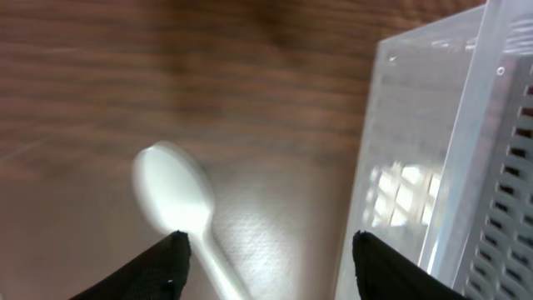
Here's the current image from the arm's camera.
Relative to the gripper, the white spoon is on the left.
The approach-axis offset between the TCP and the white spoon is 75 mm.
